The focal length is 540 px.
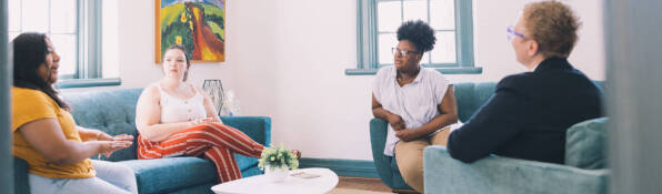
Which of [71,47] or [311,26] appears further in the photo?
[311,26]

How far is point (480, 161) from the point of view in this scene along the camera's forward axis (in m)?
1.78

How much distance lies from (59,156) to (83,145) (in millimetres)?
136

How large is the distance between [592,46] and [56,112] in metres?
3.69

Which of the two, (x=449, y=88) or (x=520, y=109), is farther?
(x=449, y=88)

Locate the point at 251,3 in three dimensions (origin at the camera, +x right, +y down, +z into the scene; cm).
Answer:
(-76, -89, 508)

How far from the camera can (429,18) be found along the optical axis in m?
4.70

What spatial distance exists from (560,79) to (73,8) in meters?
3.36

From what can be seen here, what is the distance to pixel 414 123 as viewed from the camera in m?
3.34

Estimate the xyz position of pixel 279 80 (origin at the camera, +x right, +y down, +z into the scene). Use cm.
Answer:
(-49, -16, 505)

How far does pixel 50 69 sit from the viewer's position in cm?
208

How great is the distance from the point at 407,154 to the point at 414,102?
16.1 inches

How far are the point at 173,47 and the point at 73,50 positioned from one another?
79cm

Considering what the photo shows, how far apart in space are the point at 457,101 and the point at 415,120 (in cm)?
49

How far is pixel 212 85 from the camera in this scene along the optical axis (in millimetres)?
4730

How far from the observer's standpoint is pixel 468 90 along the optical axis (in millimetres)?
3664

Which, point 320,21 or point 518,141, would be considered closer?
point 518,141

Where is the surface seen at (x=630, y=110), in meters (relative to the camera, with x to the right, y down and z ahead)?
(0.17, 0.01, 0.31)

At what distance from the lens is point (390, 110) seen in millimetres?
3426

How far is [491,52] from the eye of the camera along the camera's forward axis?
14.1 feet

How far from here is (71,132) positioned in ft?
6.89

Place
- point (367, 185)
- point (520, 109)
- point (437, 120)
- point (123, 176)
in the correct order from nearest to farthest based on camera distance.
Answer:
point (520, 109) → point (123, 176) → point (437, 120) → point (367, 185)

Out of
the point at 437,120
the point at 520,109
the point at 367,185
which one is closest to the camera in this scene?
the point at 520,109
